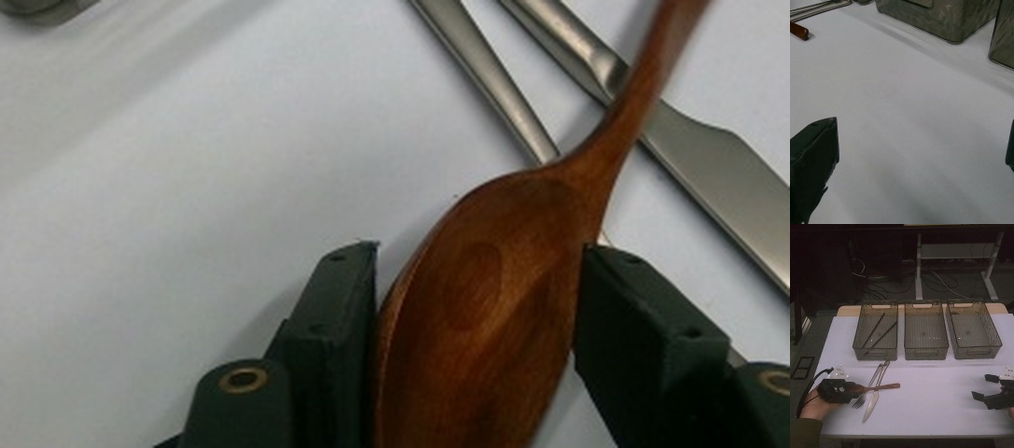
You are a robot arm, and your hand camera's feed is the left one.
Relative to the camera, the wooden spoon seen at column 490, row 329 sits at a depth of 8.9 cm.
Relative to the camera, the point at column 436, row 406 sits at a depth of 8.5 cm.
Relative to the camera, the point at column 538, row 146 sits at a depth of 12.5 cm.
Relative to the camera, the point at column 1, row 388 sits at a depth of 10.7 cm.
